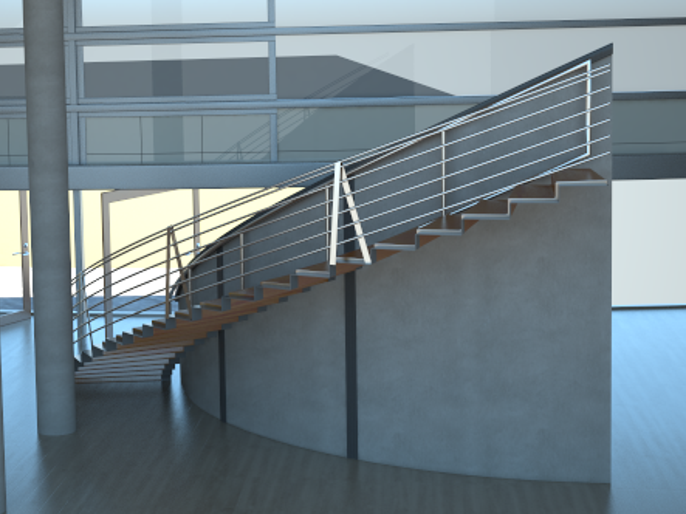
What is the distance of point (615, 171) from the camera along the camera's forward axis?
663 inches

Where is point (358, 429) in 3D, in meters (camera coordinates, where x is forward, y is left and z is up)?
(12.40, -0.12, -1.52)

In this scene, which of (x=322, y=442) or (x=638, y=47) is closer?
(x=322, y=442)

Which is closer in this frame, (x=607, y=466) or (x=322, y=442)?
(x=607, y=466)

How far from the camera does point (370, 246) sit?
1143cm

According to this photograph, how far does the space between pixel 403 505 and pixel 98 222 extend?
1891cm

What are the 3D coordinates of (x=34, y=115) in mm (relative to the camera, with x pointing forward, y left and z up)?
(12661, 2893, 1328)

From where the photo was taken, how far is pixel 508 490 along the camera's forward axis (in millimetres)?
11676

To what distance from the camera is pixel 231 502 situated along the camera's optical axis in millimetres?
11281

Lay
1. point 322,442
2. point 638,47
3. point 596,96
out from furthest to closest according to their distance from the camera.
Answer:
point 638,47 > point 322,442 > point 596,96

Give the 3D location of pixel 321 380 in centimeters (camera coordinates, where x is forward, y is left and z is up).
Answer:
(1254, 21, -111)

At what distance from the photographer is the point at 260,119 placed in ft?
54.6

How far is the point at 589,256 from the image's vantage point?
1159 cm

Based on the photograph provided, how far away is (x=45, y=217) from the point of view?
12.8 meters

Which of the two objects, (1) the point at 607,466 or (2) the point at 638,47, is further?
(2) the point at 638,47

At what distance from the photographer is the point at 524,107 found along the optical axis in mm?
11457

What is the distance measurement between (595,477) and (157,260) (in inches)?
291

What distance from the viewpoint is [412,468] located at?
1221cm

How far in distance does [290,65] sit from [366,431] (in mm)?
5770

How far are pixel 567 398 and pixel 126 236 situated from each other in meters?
6.89

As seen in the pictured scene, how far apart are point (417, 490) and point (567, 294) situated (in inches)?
80.0

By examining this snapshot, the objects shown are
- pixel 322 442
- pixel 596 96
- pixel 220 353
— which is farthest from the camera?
pixel 220 353

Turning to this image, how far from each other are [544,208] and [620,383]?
4.27 m
